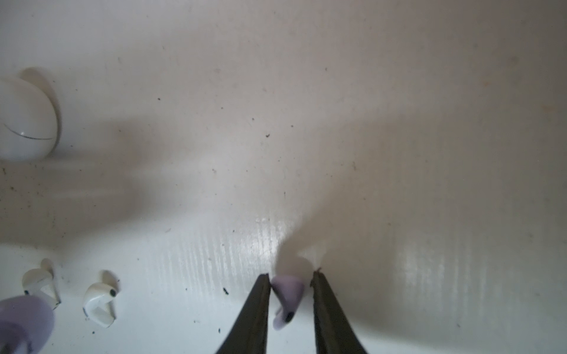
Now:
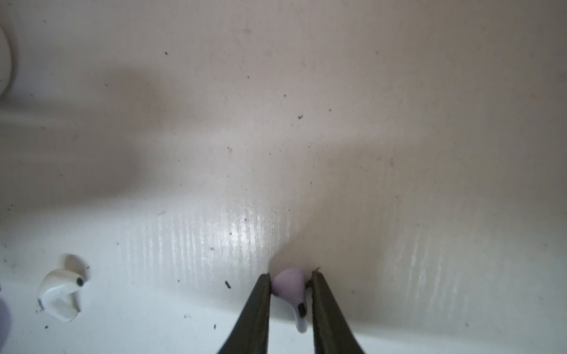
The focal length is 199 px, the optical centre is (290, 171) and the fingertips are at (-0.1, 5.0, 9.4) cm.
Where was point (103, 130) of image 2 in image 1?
[120, 167]
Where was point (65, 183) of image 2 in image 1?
[97, 212]
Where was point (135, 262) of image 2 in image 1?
[152, 275]
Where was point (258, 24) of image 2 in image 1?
[225, 63]
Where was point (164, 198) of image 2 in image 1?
[169, 218]
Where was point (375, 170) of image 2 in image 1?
[340, 175]
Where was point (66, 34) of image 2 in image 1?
[92, 96]
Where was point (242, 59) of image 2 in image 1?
[215, 94]
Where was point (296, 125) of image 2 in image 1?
[266, 143]
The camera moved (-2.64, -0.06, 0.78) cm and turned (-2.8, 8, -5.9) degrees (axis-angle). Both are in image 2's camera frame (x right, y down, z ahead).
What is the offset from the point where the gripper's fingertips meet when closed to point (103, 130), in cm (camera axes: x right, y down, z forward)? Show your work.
Match in image 1: (120, 167)
Lens distortion: small
With the camera's turn undone = (120, 167) rotated by (2.8, -8, 5.9) degrees = (66, 134)
Parallax in x = 66 - 103 = -37 px
Pixels from centre = 66 - 290 = -224 px
Depth = (focal length * move right - pixels from centre * move ahead) / parallax = (199 * (-2.64) - (-224) * 0.78) / (-37) = (-525.36 - (-174.72)) / (-37) = -350.64 / (-37) = 9.5 cm
Right of the camera ~ -8.9 cm
Down from the camera ~ -1.8 cm
Offset = (right, down, depth) - fingertips = (-8.9, -1.8, 9.5) - (-0.1, 5.0, 9.4) = (-8.8, -6.8, 0.1) cm
Between the fingers? no
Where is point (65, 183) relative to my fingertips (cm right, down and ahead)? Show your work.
Match in image 1: (97, 212)
Lens distortion: small
With the camera's turn undone = (97, 212) rotated by (2.8, -8, 5.9) degrees = (33, 183)
Parallax in x = 33 - 65 = -32 px
Pixels from centre = 33 - 290 = -257 px
Depth = (focal length * move right - pixels from centre * move ahead) / parallax = (199 * (-2.64) - (-257) * 0.78) / (-32) = (-525.36 - (-200.46)) / (-32) = -324.9 / (-32) = 10.2 cm
Right of the camera = (x - centre x) * depth / focal length = (65 - 290) * 10.2 / 199 = -11.5 cm
Down from the camera = (y - centre y) * depth / focal length = (183 - 171) * 10.2 / 199 = 0.6 cm
Offset = (right, down, depth) - fingertips = (-11.5, 0.6, 10.2) - (-0.1, 5.0, 9.4) = (-11.4, -4.4, 0.8) cm
Between the fingers? no
